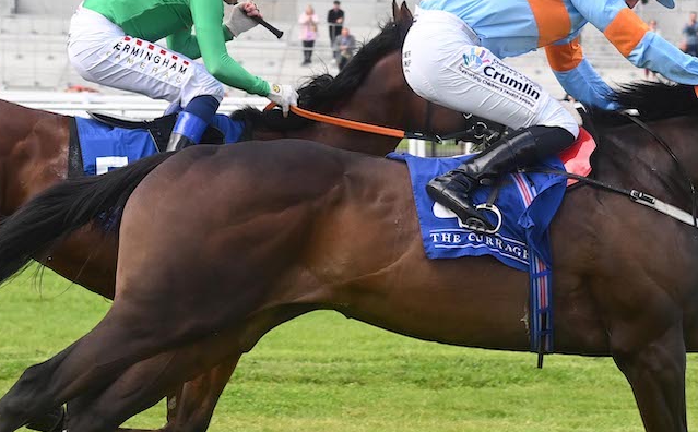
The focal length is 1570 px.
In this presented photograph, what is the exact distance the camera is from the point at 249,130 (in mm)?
6347

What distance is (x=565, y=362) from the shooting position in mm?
9214

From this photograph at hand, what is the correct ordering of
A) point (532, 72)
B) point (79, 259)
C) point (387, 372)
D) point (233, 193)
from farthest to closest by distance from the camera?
1. point (532, 72)
2. point (387, 372)
3. point (79, 259)
4. point (233, 193)

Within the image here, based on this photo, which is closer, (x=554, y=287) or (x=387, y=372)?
(x=554, y=287)

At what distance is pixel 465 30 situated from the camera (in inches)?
217

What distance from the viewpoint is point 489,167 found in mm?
5029

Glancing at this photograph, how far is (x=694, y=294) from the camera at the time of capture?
5.05m

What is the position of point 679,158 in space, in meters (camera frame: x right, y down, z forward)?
(1.12, -0.19, 5.26)

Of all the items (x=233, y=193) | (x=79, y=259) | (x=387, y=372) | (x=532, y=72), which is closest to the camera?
(x=233, y=193)

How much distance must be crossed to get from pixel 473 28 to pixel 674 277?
1.16 meters

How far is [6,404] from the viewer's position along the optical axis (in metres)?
4.94

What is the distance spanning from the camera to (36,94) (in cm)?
1686

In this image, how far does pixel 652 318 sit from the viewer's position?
4961 millimetres

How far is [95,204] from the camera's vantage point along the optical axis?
5110 mm

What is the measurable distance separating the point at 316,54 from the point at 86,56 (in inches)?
766

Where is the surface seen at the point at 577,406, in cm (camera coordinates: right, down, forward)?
(117, 98, 801)

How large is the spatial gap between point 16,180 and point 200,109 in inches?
32.3

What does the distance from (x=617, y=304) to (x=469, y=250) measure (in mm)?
510

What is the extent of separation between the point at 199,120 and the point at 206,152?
1080 millimetres

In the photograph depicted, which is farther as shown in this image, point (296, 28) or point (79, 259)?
point (296, 28)

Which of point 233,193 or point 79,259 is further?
point 79,259

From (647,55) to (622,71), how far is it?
2202 cm

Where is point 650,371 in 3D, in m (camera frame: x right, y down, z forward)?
(0.96, 0.50, 4.95)
